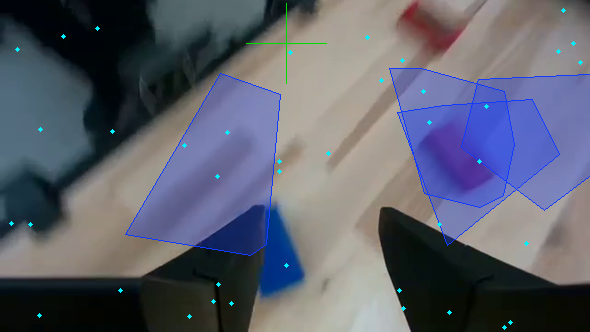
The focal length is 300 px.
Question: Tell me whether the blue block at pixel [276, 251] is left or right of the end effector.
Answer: Left

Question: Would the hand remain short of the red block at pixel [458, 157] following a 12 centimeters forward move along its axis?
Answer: Yes

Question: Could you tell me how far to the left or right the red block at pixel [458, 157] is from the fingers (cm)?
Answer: Right by 13.8 centimeters

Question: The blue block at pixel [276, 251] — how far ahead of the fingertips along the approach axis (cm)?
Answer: About 9.4 centimeters

